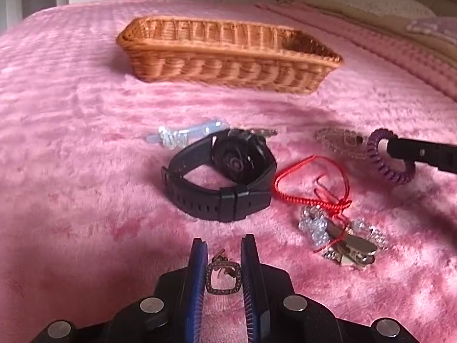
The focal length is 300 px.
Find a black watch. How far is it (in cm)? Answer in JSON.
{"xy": [240, 154], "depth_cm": 20.8}
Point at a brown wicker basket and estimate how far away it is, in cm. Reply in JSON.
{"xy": [166, 48], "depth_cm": 31.0}
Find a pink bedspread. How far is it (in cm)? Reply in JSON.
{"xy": [11, 207], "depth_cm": 16.7}
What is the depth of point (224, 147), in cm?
21.3
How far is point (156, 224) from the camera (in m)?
0.18
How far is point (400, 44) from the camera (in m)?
0.86
